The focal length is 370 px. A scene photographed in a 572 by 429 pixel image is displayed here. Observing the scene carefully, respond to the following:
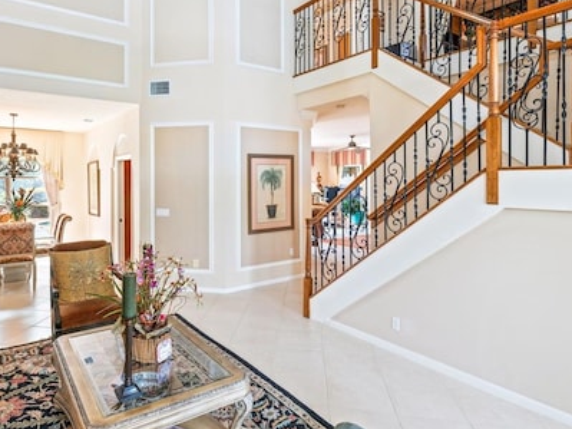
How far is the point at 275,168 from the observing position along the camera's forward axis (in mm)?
5644

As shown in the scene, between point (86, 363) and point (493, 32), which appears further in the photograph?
point (493, 32)

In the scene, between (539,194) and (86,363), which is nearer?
(86,363)

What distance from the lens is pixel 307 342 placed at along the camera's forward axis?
366cm

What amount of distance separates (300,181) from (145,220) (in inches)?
97.7

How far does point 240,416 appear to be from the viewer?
205 cm

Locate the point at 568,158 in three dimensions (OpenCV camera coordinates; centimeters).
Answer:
(266, -57, 400)

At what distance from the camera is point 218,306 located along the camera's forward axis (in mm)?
4595

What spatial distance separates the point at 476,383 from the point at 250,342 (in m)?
1.82

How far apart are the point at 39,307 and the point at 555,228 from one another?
200 inches

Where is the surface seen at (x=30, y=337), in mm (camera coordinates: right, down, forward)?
(-2536, 1223, 3394)

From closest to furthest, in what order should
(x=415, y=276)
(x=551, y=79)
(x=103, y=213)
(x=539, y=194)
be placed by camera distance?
(x=539, y=194) → (x=415, y=276) → (x=551, y=79) → (x=103, y=213)

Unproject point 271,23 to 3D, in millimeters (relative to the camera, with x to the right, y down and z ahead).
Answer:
(-250, -2956, 5514)

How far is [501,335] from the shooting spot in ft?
9.61

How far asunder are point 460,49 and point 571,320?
343cm

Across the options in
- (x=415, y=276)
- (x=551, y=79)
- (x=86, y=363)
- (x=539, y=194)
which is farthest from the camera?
(x=551, y=79)

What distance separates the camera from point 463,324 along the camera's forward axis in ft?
10.1

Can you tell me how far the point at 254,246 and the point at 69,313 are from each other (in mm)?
2863

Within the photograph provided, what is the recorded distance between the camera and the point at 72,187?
7.94 metres

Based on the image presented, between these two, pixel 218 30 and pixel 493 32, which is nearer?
pixel 493 32

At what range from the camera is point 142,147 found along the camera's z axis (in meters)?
5.09

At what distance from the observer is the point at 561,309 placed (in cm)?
268

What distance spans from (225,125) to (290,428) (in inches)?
149
